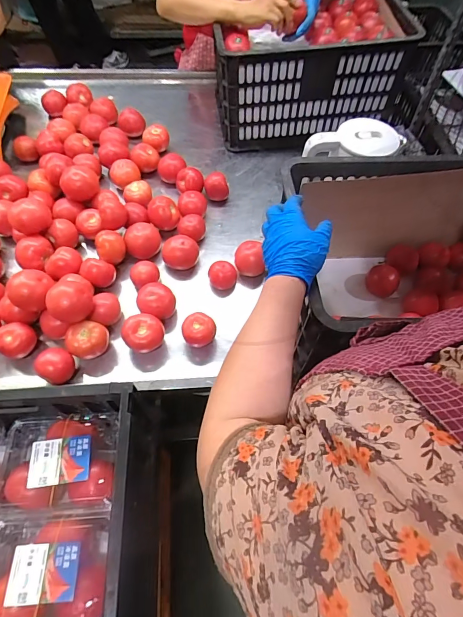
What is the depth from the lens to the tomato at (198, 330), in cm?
73.1
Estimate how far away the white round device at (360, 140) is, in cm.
75.1
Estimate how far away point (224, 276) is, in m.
0.780
